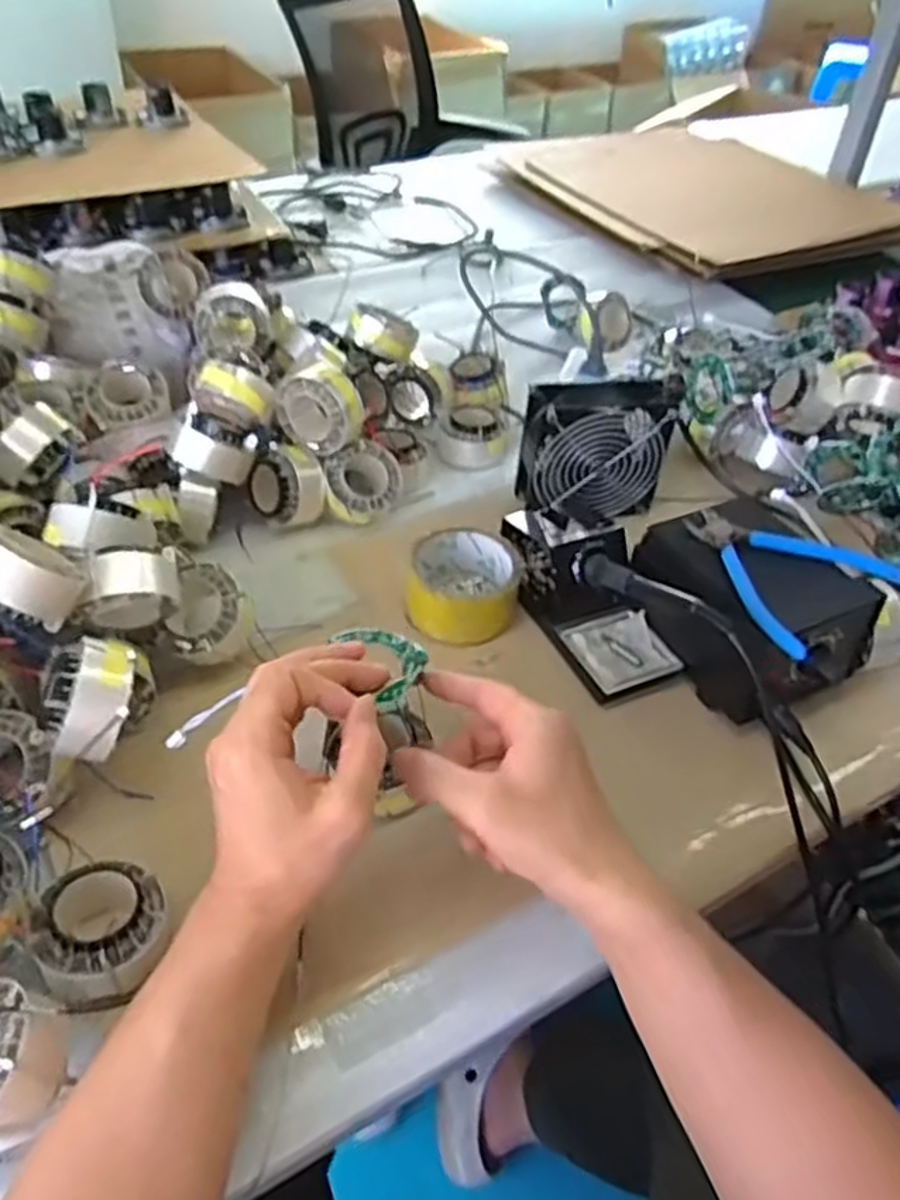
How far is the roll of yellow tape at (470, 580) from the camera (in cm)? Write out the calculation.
Edge pixels: (465, 528), (465, 647)
Real size ≈ 9.2 cm
Size in pixels = 647 - 528 = 119 px
Focal length ≈ 870 px
Depth = focal length × real size / size in pixels = 870 × 9.2 / 119 = 67.3 cm
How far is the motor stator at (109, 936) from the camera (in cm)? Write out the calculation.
Edge pixels: (100, 861), (99, 1009)
Real size ≈ 7.7 cm
Size in pixels = √((100 - 99)² + (1009 - 861)²) = 148 px
Depth = focal length × real size / size in pixels = 870 × 7.7 / 148 = 45.3 cm
